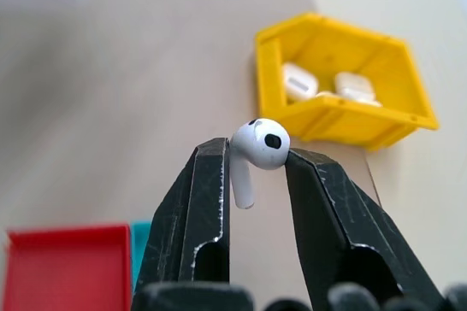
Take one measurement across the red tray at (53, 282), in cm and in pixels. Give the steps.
Actual size ≈ 7.6 cm
Edges: (6, 282), (130, 282)
Apparent size = 130 - 6 = 124 px
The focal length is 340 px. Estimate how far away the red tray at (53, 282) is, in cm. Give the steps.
Distance = focal length · actual size / apparent size = 340 · 7.6 / 124 = 20.8 cm
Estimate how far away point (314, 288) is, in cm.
7.2
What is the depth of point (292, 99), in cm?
36.6
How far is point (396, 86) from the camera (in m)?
0.392
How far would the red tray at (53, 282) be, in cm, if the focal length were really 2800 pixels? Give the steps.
Distance = focal length · actual size / apparent size = 2800 · 7.6 / 124 = 171.6 cm
